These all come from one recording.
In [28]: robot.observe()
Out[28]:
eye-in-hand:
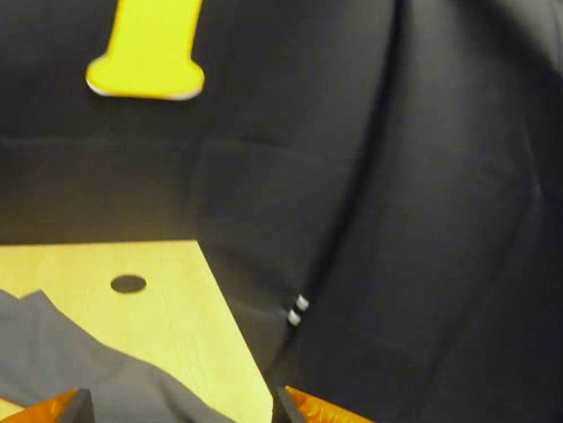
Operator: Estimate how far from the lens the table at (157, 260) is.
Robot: 57.1 cm
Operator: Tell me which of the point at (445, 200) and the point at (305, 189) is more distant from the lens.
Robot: The point at (305, 189)
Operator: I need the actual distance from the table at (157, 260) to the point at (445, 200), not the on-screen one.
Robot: 48.5 cm
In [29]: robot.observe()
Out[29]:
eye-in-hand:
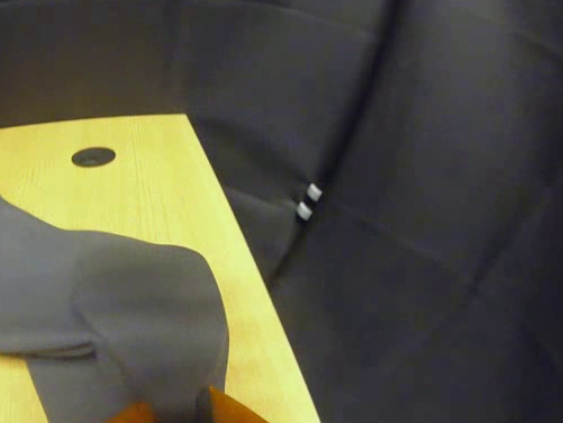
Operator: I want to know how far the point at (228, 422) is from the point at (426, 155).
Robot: 44.5 cm
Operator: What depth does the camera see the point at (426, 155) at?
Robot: 45.7 cm
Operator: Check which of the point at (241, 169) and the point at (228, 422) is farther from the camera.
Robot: The point at (241, 169)
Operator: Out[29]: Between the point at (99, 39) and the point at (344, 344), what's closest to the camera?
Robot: The point at (99, 39)
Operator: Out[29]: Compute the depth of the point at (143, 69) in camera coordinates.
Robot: 44.8 cm
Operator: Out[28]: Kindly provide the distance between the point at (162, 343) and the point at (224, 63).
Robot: 44.7 cm
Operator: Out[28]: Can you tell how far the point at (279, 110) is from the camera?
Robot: 57.0 cm
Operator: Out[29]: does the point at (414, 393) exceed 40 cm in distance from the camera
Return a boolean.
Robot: True
